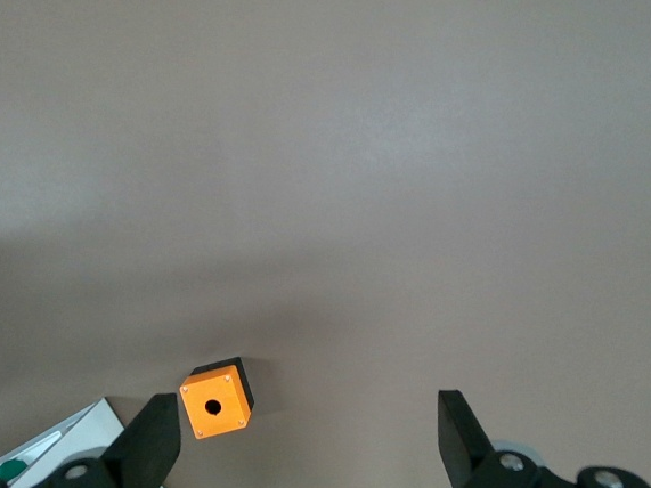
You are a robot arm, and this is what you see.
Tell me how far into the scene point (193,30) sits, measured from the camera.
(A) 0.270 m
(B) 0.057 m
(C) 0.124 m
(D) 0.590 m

D

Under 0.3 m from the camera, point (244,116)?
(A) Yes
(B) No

B

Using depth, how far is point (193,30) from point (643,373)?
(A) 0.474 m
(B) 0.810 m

B

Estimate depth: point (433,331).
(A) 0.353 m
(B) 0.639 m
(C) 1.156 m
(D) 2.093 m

B

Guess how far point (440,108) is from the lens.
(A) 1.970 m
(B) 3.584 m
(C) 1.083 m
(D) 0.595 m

D

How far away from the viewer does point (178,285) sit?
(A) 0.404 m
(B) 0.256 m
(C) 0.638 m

C

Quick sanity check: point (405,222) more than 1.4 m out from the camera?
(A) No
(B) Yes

A

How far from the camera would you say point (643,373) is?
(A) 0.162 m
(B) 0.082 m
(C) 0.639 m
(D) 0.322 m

C

